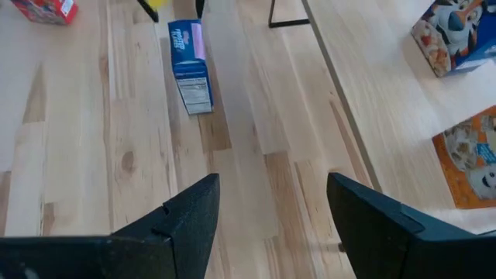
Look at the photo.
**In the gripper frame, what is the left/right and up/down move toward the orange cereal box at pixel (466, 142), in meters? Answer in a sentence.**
The gripper should go 0.173 m to the right and 0.022 m down.

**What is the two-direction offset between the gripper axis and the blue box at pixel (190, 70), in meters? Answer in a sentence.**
The gripper should go 0.084 m to the left and 0.029 m up.

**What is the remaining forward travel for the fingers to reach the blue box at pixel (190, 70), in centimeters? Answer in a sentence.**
Only counting the approach direction, the blue box at pixel (190, 70) is forward of the fingertip plane by 20.9 cm.

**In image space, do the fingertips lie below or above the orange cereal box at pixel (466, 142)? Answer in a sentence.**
In the camera image, the fingertips are below the orange cereal box at pixel (466, 142).

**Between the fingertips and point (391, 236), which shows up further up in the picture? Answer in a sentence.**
In the picture, the fingertips appear further up.

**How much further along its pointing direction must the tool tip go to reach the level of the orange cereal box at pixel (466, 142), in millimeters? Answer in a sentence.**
Measured along the approach axis, the fingertips are short of the orange cereal box at pixel (466, 142) by 104 mm.

